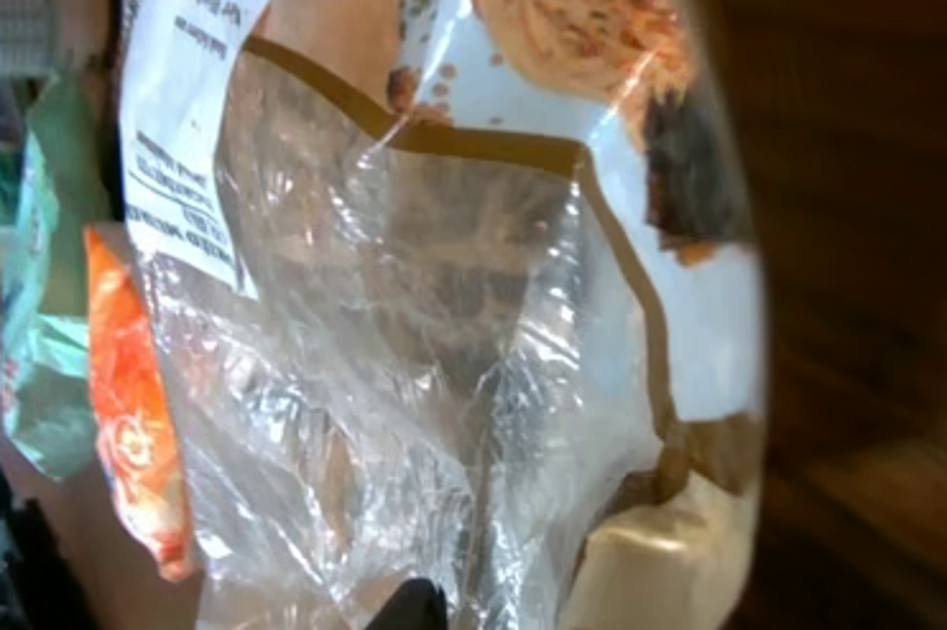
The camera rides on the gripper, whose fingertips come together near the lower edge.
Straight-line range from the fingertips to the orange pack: 5.0 in.
